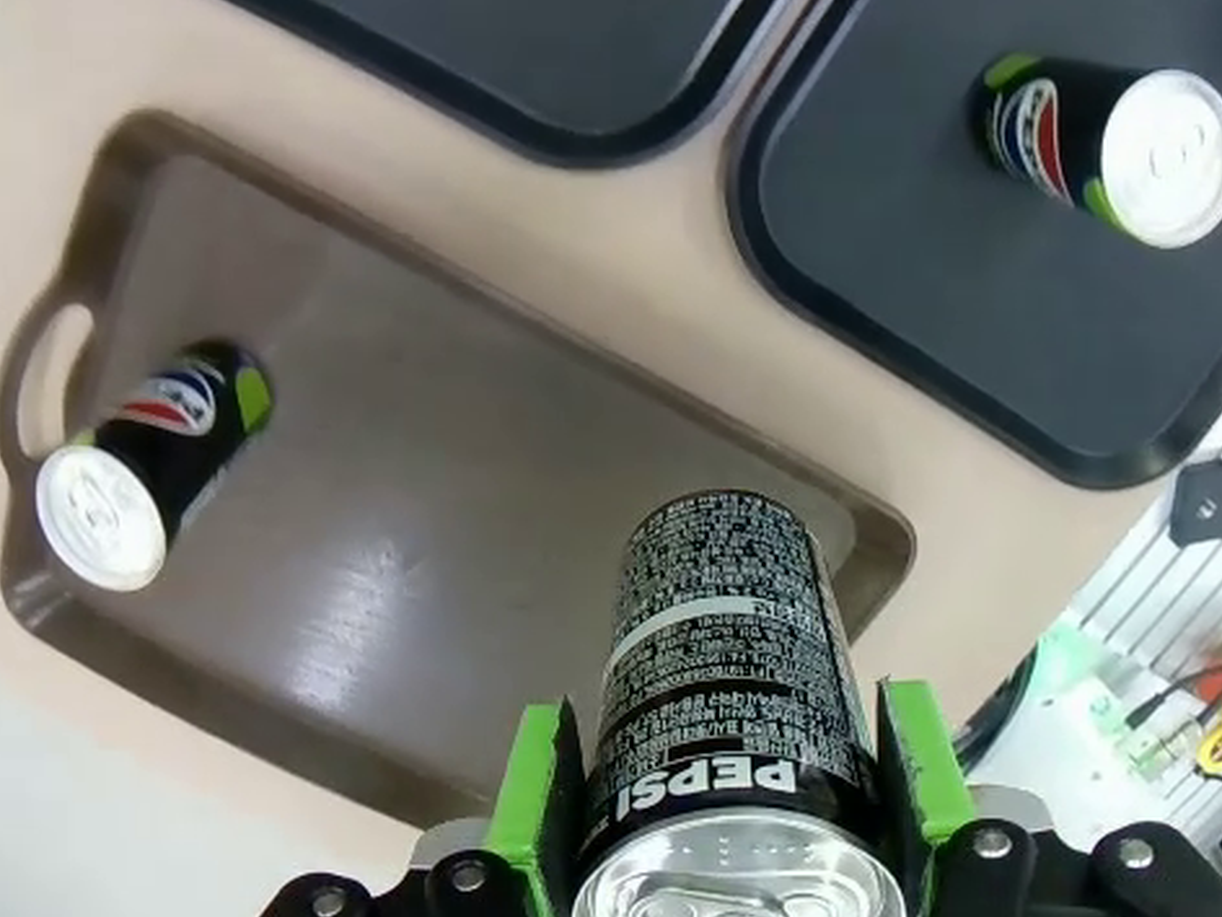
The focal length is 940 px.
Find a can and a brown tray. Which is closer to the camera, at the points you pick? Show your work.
Can: pixel (736, 897), depth ≈ 11.6 cm
Brown tray: pixel (392, 576), depth ≈ 42.0 cm
Depths: 11.6 < 42.0
Closer to the camera: can
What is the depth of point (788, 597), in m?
0.162
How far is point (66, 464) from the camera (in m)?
0.261
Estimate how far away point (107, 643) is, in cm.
41.9
